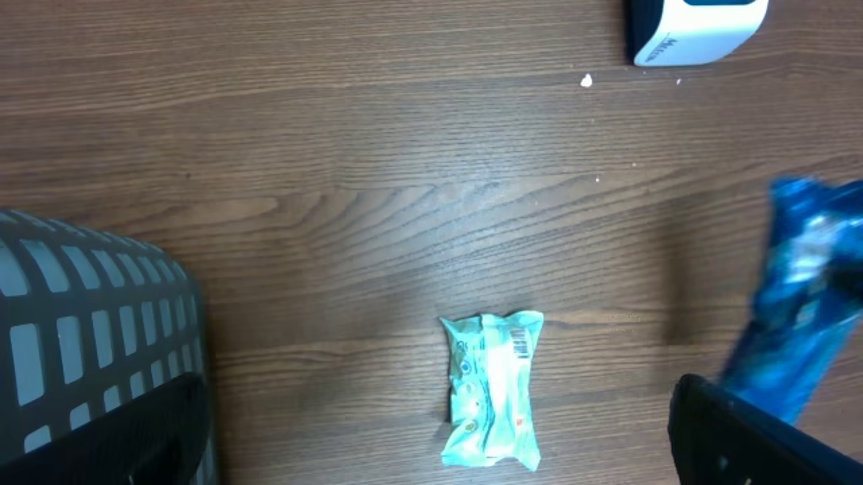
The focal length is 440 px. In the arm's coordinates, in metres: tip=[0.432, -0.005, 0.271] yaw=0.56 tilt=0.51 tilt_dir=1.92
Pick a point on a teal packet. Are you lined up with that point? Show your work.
Teal packet: at (492, 341)
Going straight down, the gripper lands at: (393, 295)
Gap right in the picture ≈ 0.079 m
Gap up in the picture ≈ -0.034 m
Picture right, in the arm's axes = (cos(yaw), sin(yaw)) = (cos(0.56), sin(0.56)) = (0.847, 0.531)
Picture up, in the arm's axes = (-sin(yaw), cos(yaw)) = (-0.531, 0.847)
Move = gap right × picture right + gap up × picture up = 0.079 × (0.847, 0.531) + (-0.034) × (-0.531, 0.847) = (0.085, 0.013) m
Goal = tip + move = (0.432, -0.005) + (0.085, 0.013) = (0.517, 0.008) m
Distance to move = √(0.085² + 0.013²) = 0.086 m
Lined up (within 0.02 m)? 0.086 ≥ 0.02, so no
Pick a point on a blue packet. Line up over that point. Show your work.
Blue packet: at (807, 302)
Going straight down, the gripper lands at: (393, 295)
Gap right in the picture ≈ 0.249 m
Gap up in the picture ≈ 0.008 m
Picture right, in the arm's axes = (cos(yaw), sin(yaw)) = (cos(0.56), sin(0.56)) = (0.847, 0.531)
Picture up, in the arm's axes = (-sin(yaw), cos(yaw)) = (-0.531, 0.847)
Move = gap right × picture right + gap up × picture up = 0.249 × (0.847, 0.531) + 0.008 × (-0.531, 0.847) = (0.207, 0.139) m
Goal = tip + move = (0.432, -0.005) + (0.207, 0.139) = (0.639, 0.134) m
Distance to move = √(0.207² + 0.139²) = 0.249 m
Already lined up (within 0.02 m)? 0.249 ≥ 0.02, so no
